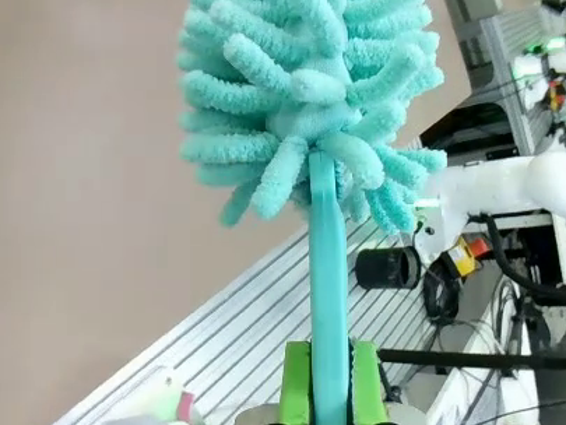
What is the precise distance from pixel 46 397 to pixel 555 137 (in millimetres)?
2326

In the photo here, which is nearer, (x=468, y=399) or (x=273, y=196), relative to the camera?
(x=273, y=196)

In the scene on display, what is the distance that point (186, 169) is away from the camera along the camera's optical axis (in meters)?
0.518

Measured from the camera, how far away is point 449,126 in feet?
8.603

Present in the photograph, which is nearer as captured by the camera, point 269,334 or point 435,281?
point 269,334

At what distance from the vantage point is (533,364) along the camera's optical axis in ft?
2.044

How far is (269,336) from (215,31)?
0.684 metres

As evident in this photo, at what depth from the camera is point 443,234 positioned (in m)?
1.054

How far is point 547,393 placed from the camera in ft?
9.787

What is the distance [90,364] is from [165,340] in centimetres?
22.6

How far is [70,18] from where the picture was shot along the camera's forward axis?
42.9cm

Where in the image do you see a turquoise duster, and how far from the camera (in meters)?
[309,44], 0.129 meters

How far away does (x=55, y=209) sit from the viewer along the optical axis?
41.0cm

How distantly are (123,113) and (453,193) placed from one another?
0.737 m

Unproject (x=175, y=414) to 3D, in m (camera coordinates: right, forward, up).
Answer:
(-0.142, 0.615, -0.262)

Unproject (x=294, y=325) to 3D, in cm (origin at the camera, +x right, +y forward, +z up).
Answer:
(1.8, 81.6, -18.4)

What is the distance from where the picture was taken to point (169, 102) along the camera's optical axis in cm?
50.9

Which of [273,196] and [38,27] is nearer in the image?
[273,196]
